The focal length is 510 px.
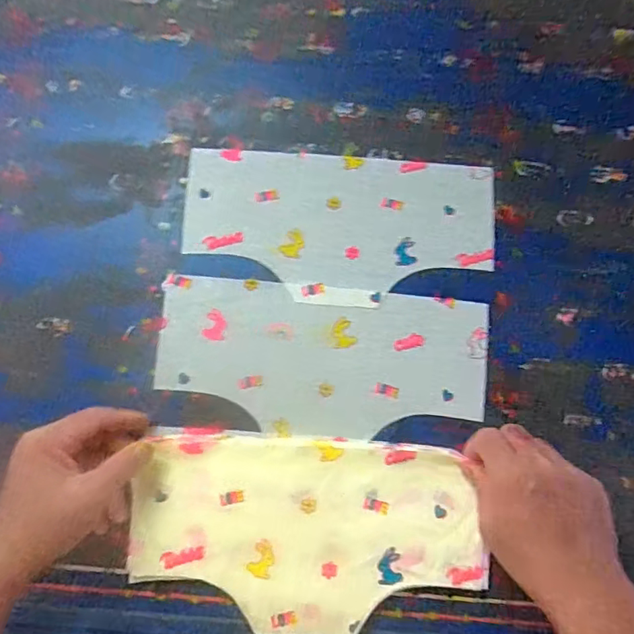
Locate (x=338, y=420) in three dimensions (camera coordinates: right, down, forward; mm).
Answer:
(19, 96, 473)

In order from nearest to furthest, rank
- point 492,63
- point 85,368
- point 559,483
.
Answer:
point 559,483
point 85,368
point 492,63

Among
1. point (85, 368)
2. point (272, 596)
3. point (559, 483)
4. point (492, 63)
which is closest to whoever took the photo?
point (559, 483)

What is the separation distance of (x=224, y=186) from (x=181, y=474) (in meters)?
0.28

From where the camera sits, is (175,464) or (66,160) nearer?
(175,464)

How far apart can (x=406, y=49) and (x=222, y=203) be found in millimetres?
265

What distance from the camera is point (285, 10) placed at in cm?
56.5

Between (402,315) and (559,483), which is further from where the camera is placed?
(402,315)

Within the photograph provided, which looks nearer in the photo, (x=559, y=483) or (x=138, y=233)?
(x=559, y=483)

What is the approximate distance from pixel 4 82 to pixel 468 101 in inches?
19.23

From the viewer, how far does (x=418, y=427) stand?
0.47 metres

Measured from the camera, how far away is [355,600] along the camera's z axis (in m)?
0.43

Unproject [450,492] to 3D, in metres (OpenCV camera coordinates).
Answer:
(0.117, 0.154, 0.452)

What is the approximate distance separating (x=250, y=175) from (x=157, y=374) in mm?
215

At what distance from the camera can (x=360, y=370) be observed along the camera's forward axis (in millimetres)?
482

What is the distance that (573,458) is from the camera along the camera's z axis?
469mm

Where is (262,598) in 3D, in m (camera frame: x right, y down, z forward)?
(-0.045, 0.235, 0.429)

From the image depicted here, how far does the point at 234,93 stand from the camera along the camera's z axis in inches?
21.42

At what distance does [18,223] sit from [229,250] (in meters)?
0.21

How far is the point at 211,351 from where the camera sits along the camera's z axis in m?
0.48

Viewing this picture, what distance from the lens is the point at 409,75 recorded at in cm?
55.2

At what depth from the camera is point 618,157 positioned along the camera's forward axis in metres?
0.53

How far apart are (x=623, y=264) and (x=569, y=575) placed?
0.31 m
